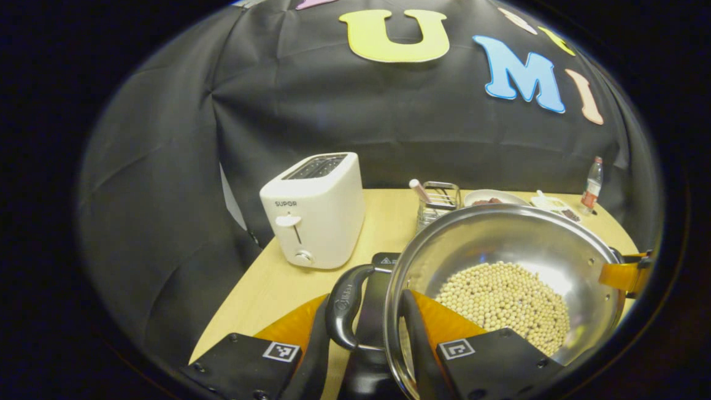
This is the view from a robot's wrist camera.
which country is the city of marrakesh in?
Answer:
morocco
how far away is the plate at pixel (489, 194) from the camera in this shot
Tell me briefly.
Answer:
Roughly 0.488 meters.
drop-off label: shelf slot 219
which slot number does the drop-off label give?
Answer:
the label gives slot 219.
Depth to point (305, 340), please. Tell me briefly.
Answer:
Depth: 0.071 meters.
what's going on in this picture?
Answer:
a gripper is at the black handle of a metal pan full of small round beige pieces, on a wooden table with a white toaster and a few other items, in front of a black cloth with colorful letters.
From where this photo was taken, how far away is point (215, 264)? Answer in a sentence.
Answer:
I'd say 0.515 meters.
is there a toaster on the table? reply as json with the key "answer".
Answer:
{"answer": "yes"}
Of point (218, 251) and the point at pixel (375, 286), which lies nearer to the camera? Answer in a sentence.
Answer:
That's the point at pixel (375, 286).
